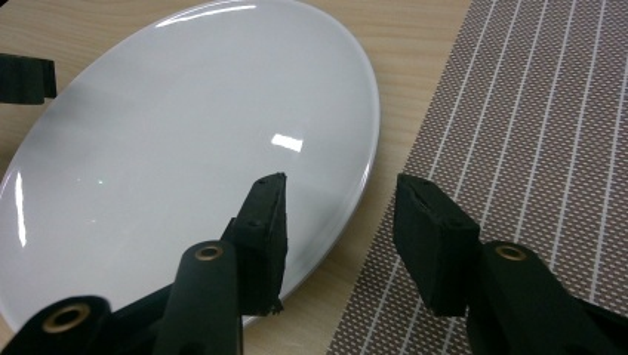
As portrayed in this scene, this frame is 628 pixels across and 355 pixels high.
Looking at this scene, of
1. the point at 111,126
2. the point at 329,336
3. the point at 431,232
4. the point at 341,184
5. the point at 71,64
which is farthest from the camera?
the point at 71,64

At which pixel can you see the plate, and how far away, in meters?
[184, 133], 0.192 meters

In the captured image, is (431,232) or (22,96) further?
(22,96)

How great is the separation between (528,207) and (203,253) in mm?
126

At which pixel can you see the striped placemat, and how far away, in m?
(533, 111), 0.149 m

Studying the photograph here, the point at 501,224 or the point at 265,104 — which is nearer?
the point at 501,224

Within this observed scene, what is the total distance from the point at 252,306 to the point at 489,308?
5.0 centimetres

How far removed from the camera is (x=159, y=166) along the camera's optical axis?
0.186m

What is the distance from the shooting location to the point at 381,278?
0.131 meters

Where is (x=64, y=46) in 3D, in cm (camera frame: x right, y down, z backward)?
(-22.9, -12.0, -29.4)

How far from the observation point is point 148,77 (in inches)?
8.28

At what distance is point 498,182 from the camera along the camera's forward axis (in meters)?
0.138

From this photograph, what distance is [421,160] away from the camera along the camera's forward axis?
0.497 ft

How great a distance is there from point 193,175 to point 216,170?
0.014 m

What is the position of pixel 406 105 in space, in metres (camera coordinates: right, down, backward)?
(0.049, -0.037, -0.169)

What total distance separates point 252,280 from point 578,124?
0.154 meters

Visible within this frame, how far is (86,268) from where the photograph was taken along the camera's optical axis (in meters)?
0.158

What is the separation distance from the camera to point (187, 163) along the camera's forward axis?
18.2 cm

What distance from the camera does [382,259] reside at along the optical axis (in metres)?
0.134
